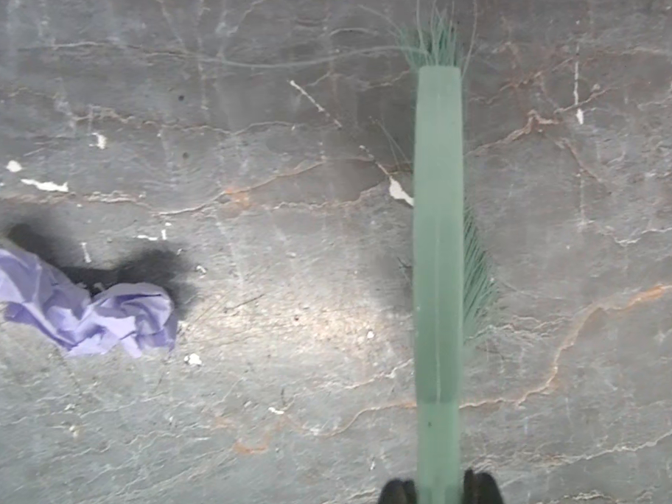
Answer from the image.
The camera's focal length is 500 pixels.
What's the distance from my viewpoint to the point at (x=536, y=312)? About 8.7in
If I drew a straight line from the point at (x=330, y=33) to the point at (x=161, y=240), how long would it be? About 3.8in
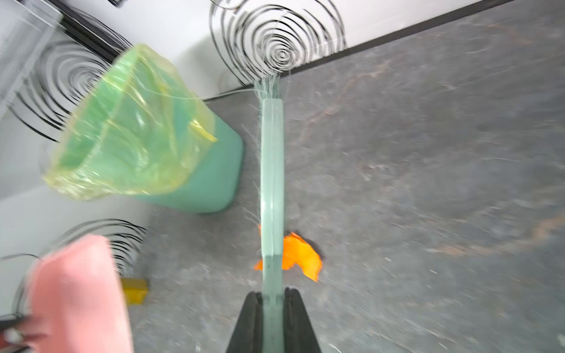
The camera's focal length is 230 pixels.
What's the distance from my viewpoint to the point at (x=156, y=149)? About 13.1in
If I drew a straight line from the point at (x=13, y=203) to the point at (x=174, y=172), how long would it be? About 17.9in
